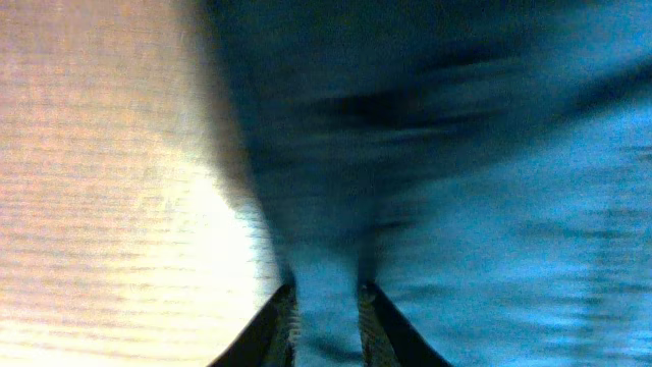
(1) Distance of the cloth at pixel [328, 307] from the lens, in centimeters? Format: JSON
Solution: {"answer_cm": 13.0}
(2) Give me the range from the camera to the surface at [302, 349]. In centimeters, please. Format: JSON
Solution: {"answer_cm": 13.6}
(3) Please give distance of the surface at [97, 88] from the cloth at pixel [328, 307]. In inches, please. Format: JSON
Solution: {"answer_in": 4.2}
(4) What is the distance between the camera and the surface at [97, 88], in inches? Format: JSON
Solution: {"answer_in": 3.7}
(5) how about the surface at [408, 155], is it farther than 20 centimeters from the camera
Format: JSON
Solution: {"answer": false}
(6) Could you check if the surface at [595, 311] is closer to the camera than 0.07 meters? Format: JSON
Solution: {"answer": false}
